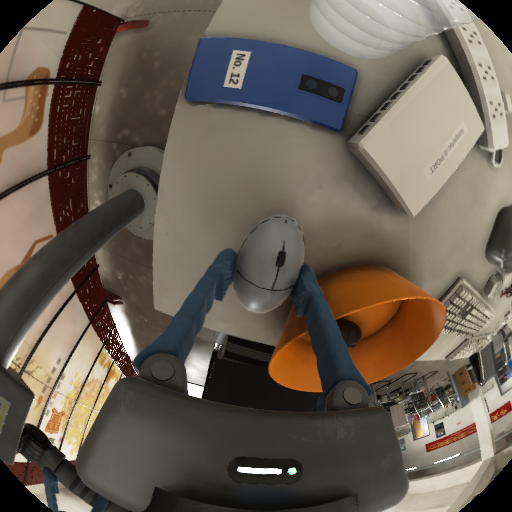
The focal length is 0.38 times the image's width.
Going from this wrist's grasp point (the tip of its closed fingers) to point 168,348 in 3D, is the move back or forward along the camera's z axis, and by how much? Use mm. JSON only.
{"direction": "back", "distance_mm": 104}

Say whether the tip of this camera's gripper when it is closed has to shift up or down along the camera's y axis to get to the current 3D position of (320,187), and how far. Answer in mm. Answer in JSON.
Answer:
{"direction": "up", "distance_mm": 84}

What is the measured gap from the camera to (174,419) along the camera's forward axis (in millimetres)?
37

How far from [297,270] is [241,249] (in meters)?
0.049

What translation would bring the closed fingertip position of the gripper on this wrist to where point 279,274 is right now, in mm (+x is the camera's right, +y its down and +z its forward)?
(10, -1, -27)

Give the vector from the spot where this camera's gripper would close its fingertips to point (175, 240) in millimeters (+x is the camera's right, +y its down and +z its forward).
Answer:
(-108, -35, 56)

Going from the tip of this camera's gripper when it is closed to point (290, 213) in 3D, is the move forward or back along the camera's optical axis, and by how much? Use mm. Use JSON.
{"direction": "forward", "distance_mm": 25}

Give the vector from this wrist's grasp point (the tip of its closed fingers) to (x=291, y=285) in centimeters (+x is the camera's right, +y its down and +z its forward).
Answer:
(2.3, 1.0, -1.1)

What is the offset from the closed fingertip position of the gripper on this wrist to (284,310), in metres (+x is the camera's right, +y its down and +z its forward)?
(0.036, 0.067, 0.113)

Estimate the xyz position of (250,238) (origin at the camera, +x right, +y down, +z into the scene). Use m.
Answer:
(-0.004, -0.014, 0.154)

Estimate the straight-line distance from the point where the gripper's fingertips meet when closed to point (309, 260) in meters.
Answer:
0.082

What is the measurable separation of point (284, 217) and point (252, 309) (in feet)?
0.301

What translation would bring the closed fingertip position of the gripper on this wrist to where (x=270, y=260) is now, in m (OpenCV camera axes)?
(0.003, -0.012, -0.030)

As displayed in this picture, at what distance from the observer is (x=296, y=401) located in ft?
1.697

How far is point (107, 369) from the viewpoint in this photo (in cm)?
158.1

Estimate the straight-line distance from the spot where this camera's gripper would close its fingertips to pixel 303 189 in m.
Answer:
0.092

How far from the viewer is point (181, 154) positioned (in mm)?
172

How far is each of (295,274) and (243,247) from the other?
48 mm

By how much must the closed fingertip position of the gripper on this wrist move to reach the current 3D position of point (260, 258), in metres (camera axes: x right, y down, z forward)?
(-0.004, -0.014, -0.029)

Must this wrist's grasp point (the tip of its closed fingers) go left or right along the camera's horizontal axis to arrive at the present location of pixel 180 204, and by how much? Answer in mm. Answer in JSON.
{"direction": "left", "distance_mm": 92}
